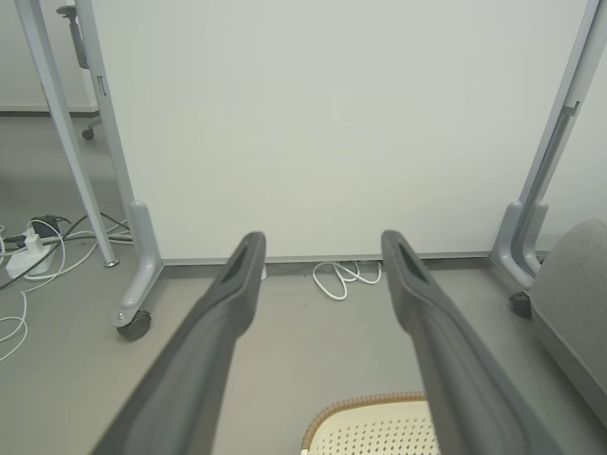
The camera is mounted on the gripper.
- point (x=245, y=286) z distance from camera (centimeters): 8
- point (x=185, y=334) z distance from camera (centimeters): 7
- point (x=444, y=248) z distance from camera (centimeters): 84
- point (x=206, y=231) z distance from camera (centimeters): 79
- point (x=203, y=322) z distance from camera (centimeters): 7
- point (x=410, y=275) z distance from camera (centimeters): 8
